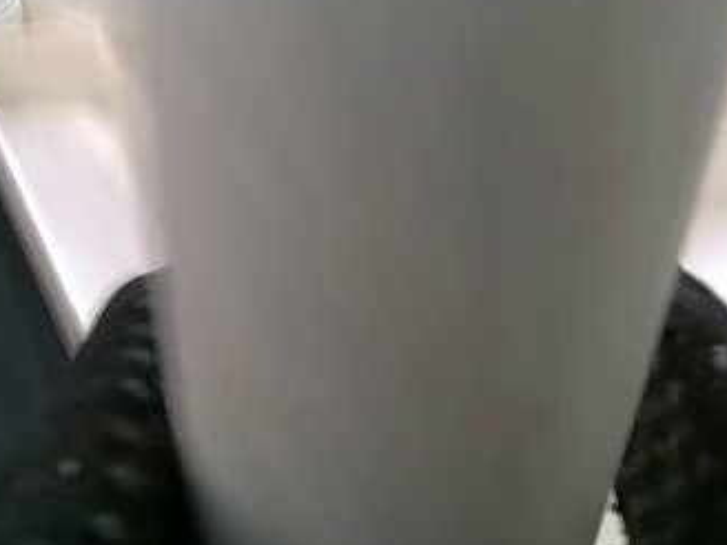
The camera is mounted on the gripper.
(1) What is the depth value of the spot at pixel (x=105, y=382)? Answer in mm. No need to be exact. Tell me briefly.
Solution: About 65 millimeters from the camera.
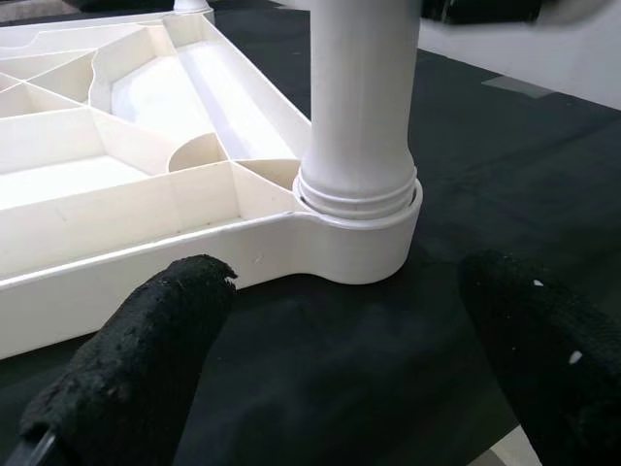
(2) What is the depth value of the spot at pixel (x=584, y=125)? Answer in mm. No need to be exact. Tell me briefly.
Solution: About 322 millimeters from the camera.
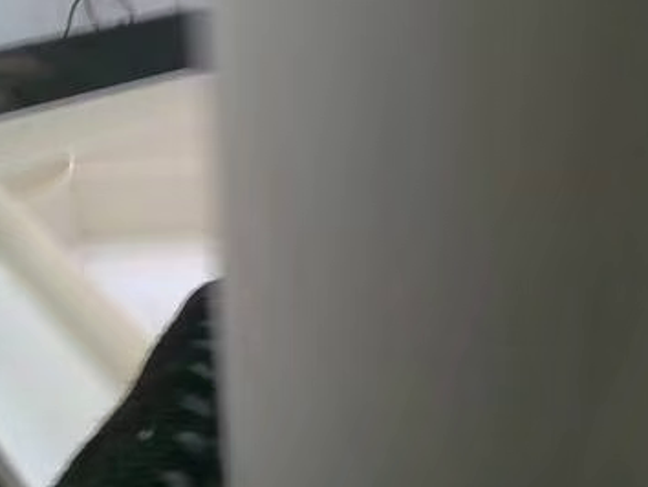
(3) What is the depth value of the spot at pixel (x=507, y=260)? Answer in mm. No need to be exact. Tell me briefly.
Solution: About 50 millimeters from the camera.
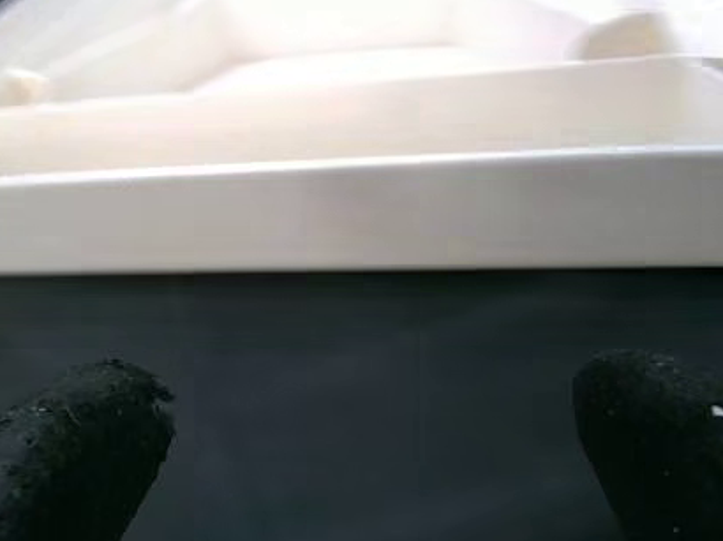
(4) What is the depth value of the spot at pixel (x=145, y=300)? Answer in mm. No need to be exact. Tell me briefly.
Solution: About 205 millimeters from the camera.
